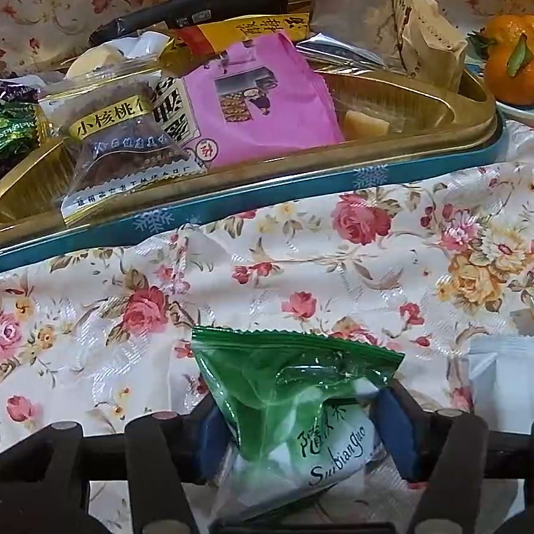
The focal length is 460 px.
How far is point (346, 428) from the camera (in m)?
0.131
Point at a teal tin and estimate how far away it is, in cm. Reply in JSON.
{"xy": [449, 132], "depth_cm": 21.1}
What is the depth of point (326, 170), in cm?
20.0
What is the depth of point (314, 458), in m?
0.126
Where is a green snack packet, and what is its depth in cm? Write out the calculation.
Pixel: (291, 394)
Endpoints: (288, 502), (298, 332)
Apparent span = sqrt((298 - 288)**2 + (502 - 332)**2) = 170 px
Actual span ~ 5.0 cm
Distance = focal length * actual span / apparent span = 460 * 5.0 / 170 = 13.5 cm
